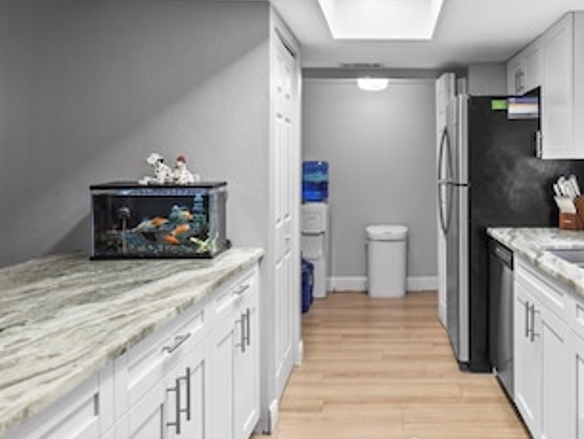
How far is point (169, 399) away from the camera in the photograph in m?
1.99

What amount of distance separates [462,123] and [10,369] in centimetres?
323

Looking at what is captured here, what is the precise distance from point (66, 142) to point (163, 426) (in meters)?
1.89

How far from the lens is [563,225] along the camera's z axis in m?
3.72

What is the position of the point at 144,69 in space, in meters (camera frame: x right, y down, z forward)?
(-0.73, -0.77, 3.29)

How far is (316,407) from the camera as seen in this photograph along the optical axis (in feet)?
11.9

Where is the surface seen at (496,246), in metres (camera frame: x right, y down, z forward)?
(1.26, 0.17, 3.72)

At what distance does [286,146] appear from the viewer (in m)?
3.81

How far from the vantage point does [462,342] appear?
13.4 feet

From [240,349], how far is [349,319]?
284 centimetres

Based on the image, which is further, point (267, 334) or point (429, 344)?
point (429, 344)

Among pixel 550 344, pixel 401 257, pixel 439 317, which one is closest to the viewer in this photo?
pixel 550 344

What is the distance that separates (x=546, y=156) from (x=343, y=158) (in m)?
3.17

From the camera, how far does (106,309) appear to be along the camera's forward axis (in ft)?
6.30

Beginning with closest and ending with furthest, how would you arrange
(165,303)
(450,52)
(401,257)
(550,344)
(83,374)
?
(83,374)
(165,303)
(550,344)
(450,52)
(401,257)

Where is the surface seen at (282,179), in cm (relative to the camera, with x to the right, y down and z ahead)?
(-4, -24, 369)

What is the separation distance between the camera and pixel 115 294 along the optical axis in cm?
215

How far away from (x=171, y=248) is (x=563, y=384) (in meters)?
1.75

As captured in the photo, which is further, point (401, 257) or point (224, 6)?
point (401, 257)

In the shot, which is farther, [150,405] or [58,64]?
[58,64]

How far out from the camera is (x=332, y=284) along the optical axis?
22.4 ft

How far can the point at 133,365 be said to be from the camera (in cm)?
172

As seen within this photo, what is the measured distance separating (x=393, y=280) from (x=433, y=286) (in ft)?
1.89
